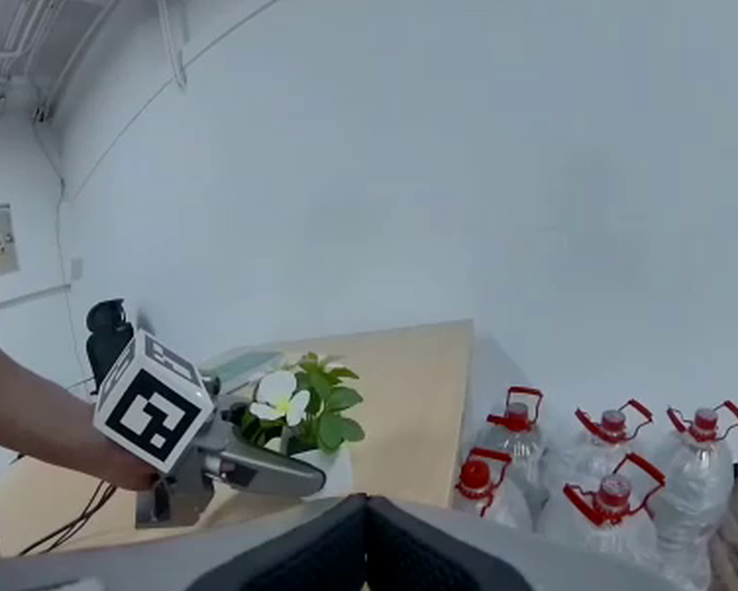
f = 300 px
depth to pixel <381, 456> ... 29.6 cm
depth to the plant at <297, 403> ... 23.3 cm
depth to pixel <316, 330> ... 108.3 cm
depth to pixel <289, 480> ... 20.9 cm
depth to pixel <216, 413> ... 23.3 cm
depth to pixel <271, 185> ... 105.9 cm
